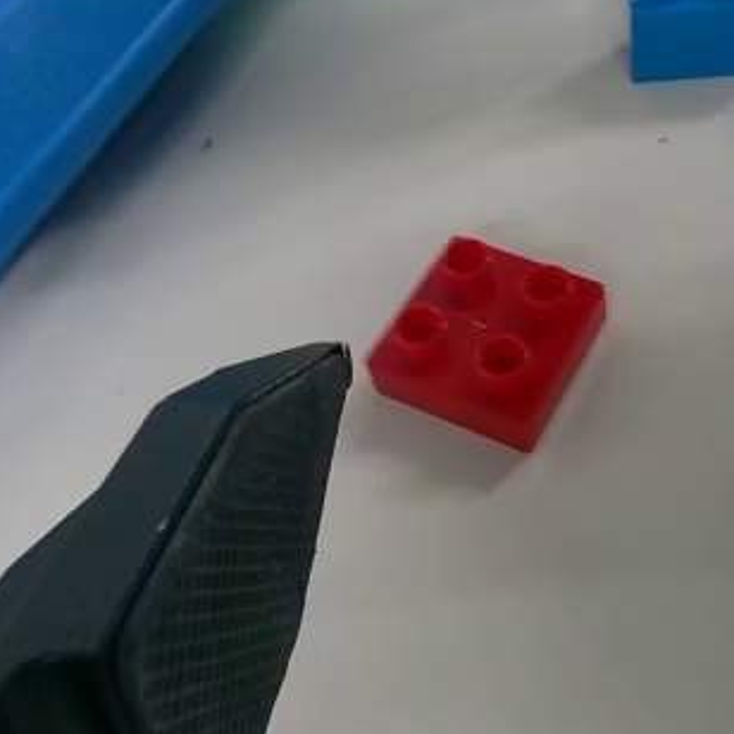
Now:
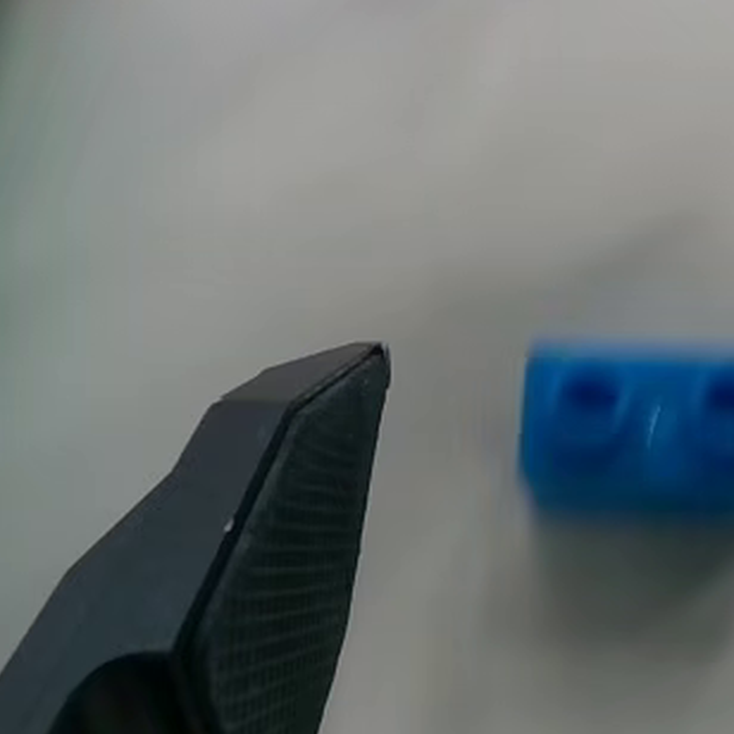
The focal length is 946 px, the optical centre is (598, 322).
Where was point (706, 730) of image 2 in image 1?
[711, 123]
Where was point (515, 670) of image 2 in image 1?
[622, 82]
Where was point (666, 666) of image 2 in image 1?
[701, 97]
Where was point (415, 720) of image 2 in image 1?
[563, 86]
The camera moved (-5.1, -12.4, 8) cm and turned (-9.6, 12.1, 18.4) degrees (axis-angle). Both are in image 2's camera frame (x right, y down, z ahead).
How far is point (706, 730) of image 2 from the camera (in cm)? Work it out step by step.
In image 1: (711, 123)
Lens distortion: small
Corrected for the turn = (711, 123) rotated by (9.6, -12.1, -18.4) degrees = (415, -44)
Disparity in y = -44 - 730 = -774 px
Pixels from centre = -44 - 322 = -366 px
Depth = (focal length * move down - pixels from centre * move ahead) / disparity = (946 * (-12.4) - (-366) * 8) / (-774) = (-11730.4 - (-2928)) / (-774) = -8802.4 / (-774) = 11.4 cm
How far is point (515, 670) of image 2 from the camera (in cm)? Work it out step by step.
In image 1: (622, 82)
Lens distortion: small
Corrected for the turn = (622, 82) rotated by (9.6, -12.1, -18.4) degrees = (307, -64)
Disparity in y = -64 - 670 = -734 px
Pixels from centre = -64 - 322 = -386 px
Depth = (focal length * move down - pixels from centre * move ahead) / disparity = (946 * (-12.4) - (-386) * 8) / (-734) = (-11730.4 - (-3088)) / (-734) = -8642.4 / (-734) = 11.8 cm
